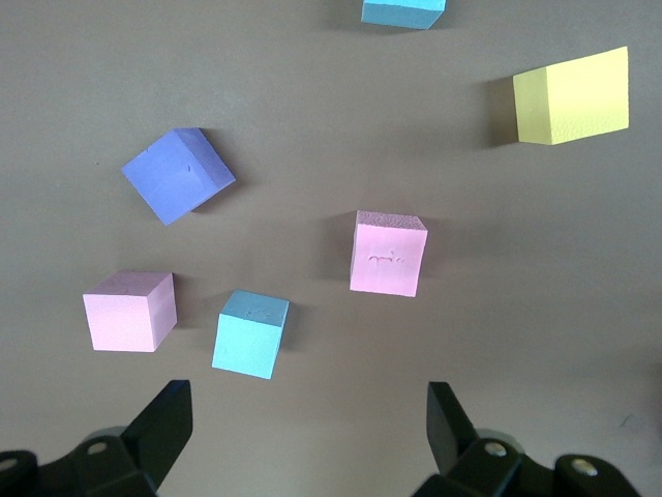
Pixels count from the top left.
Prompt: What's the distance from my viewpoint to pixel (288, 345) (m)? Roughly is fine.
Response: 0.45 meters

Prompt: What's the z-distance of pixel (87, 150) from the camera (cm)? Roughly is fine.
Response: 39 centimeters

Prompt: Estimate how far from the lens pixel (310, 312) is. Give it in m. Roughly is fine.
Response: 0.44 meters

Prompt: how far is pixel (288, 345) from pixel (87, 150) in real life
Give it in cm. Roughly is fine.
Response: 29 centimeters

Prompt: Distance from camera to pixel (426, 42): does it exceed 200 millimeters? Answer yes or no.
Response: yes

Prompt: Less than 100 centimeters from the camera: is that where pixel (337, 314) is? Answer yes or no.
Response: yes

